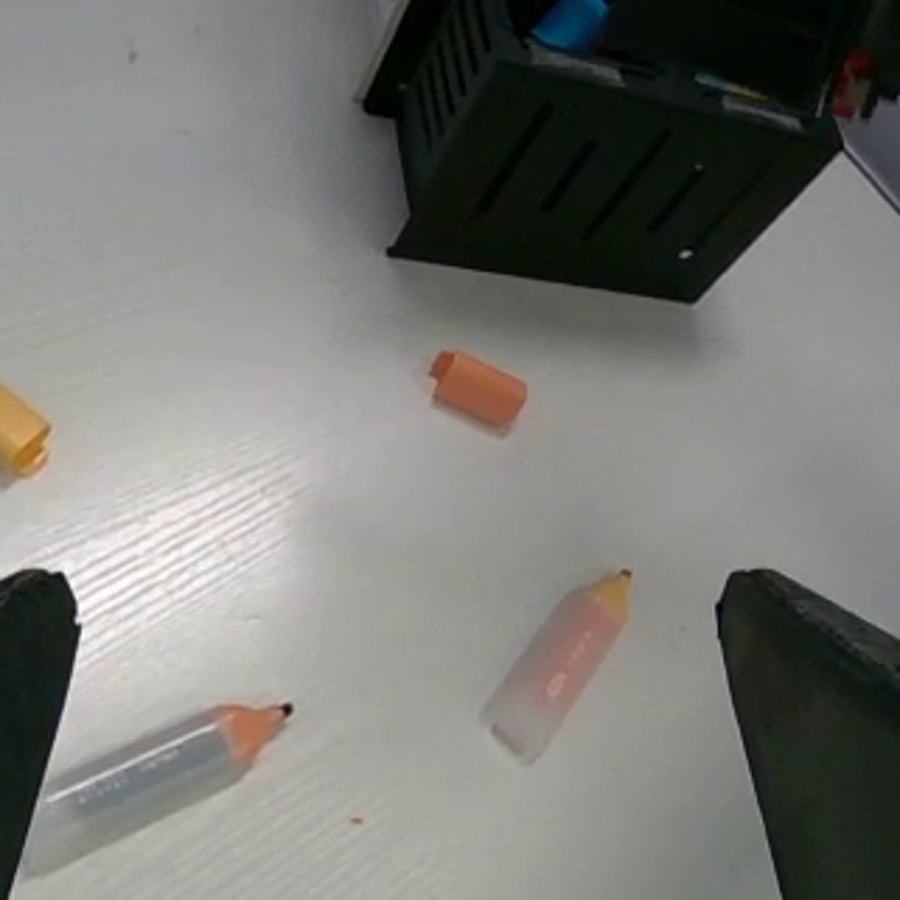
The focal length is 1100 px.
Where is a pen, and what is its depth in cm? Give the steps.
Position in the image: (121, 792)
Endpoints: (135, 740), (170, 813)
Size in pixels = sqrt((170 - 135)^2 + (813 - 740)^2) = 81 px
Real size ≈ 2.8 cm
Distance from the camera = focal length * real size / size in pixels = 1100 * 2.8 / 81 = 38.0 cm
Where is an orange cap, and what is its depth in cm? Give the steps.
Position in the image: (469, 385)
Endpoints: (434, 370), (520, 409)
Size in pixels = sqrt((520 - 434)^2 + (409 - 370)^2) = 94 px
Real size ≈ 4.4 cm
Distance from the camera = focal length * real size / size in pixels = 1100 * 4.4 / 94 = 51.5 cm
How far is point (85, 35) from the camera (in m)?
0.533
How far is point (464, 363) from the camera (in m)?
0.501
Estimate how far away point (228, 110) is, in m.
0.547
